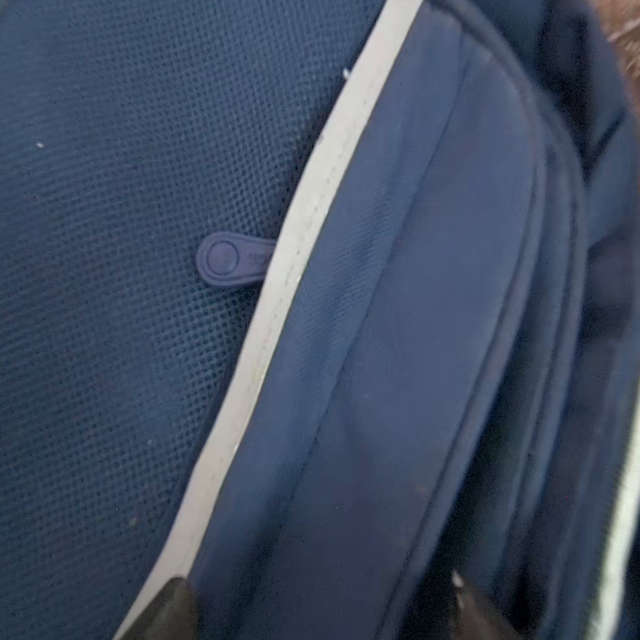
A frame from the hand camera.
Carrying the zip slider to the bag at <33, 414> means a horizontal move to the left in the frame.
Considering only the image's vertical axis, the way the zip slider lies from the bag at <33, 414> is up.
